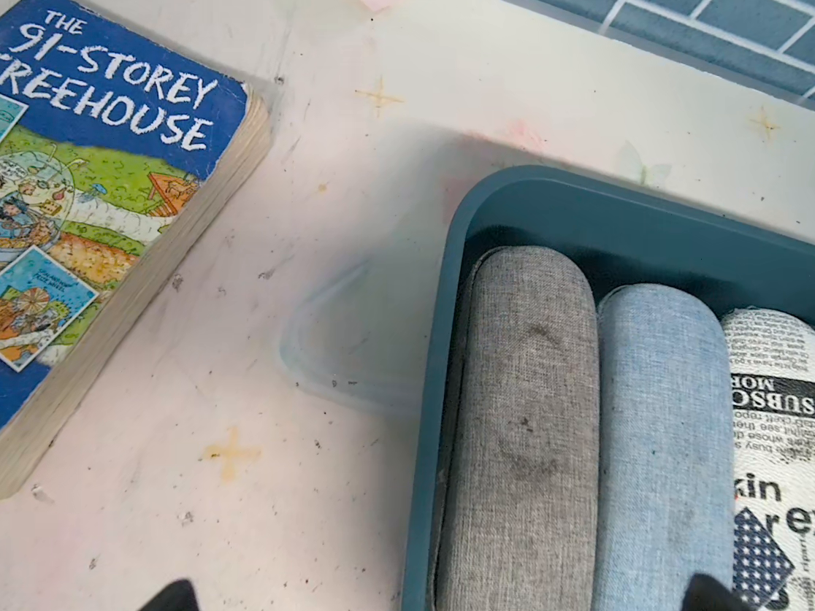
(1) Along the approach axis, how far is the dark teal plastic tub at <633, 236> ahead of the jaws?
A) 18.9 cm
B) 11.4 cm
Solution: A)
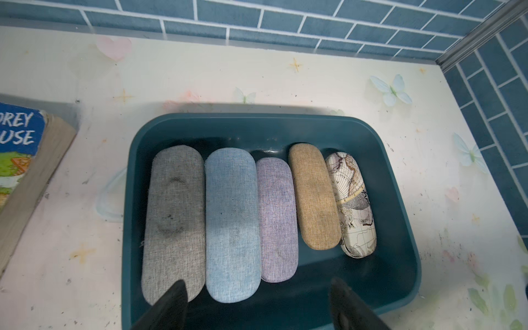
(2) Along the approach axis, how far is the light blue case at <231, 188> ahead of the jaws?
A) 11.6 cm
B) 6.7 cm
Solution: A)
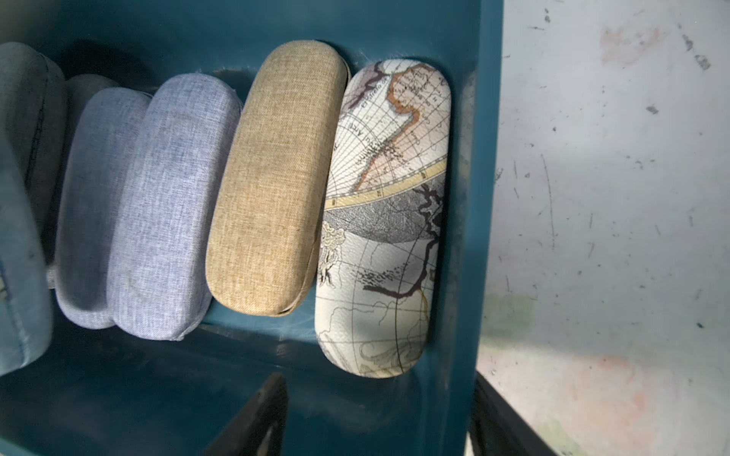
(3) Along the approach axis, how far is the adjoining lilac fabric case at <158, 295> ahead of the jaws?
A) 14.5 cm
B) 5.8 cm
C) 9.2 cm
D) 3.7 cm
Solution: B)
